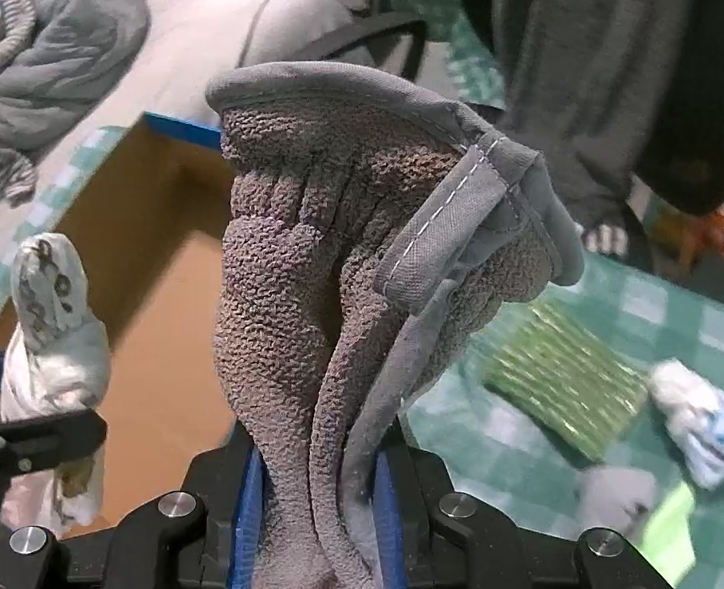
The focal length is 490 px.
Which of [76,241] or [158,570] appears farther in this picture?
[76,241]

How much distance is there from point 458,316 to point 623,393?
261 mm

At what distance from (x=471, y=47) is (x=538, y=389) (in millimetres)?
1374

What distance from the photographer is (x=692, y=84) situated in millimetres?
397

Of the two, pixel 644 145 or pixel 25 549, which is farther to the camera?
pixel 644 145

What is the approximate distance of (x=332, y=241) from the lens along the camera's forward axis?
0.314 ft

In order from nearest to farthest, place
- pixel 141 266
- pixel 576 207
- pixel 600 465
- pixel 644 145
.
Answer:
pixel 600 465
pixel 141 266
pixel 644 145
pixel 576 207

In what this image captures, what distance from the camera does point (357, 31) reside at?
62.6cm

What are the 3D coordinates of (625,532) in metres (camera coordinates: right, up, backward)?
(0.153, -0.134, -0.228)

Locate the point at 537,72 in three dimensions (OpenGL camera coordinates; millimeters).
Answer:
(232, 285, -565)

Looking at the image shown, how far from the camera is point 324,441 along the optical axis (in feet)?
0.313

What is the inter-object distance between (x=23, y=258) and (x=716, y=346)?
1.369ft

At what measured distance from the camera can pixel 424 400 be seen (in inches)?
12.99

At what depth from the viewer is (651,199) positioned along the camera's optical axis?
2.642 feet

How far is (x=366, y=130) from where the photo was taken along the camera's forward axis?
0.289ft

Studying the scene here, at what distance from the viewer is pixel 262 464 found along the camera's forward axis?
0.098m

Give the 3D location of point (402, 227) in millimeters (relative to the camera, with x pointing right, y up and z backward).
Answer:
(8, 13, -92)

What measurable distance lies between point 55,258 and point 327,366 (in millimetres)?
119

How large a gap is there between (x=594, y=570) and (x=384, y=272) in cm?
6.3

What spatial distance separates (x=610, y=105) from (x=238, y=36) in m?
0.829

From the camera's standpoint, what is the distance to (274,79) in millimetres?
88

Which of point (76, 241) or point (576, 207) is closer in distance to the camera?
point (76, 241)

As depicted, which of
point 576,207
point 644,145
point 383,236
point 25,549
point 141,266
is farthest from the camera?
point 576,207
